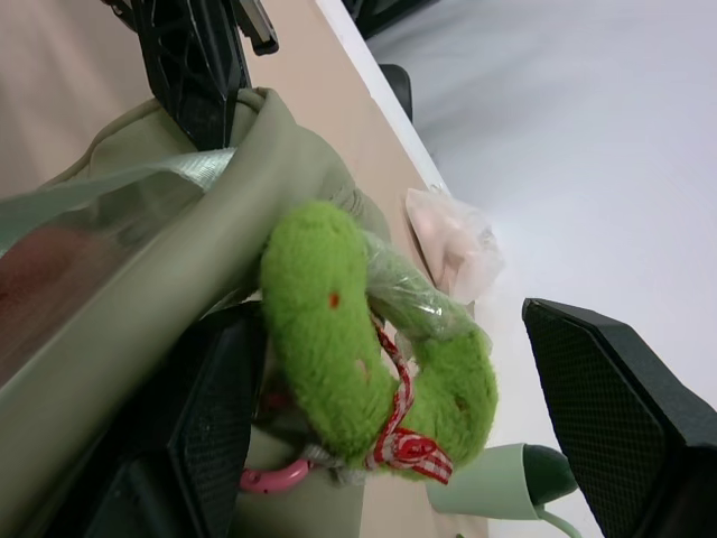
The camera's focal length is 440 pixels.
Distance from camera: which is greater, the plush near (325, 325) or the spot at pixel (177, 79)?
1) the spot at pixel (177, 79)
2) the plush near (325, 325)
1
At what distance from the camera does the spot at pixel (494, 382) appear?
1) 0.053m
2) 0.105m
2
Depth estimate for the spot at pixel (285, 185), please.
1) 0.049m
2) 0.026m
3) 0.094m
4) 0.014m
3
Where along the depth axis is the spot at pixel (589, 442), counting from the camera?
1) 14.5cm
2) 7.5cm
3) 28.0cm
2
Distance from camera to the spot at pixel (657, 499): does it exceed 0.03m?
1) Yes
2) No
1
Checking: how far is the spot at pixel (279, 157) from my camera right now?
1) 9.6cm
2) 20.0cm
1
